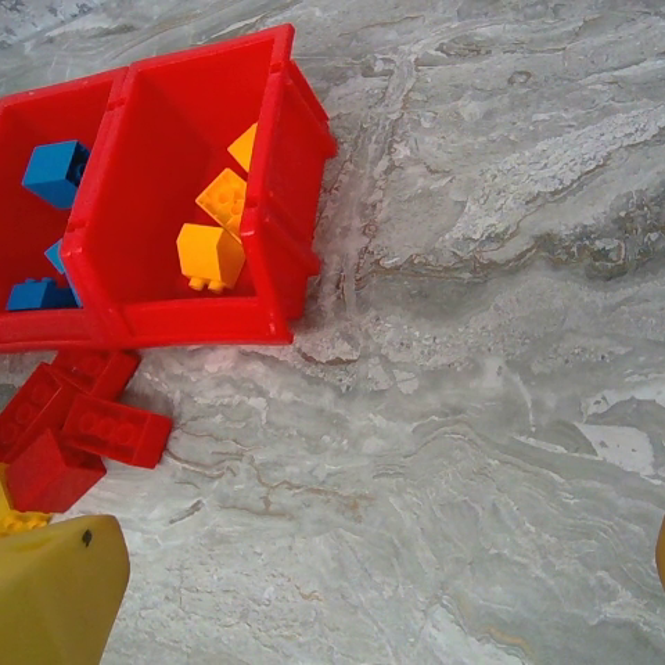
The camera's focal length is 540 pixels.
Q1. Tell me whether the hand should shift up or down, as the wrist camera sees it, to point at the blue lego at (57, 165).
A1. up

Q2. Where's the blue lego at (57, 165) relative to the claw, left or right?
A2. left

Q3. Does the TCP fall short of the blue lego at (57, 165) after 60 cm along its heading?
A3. Nope

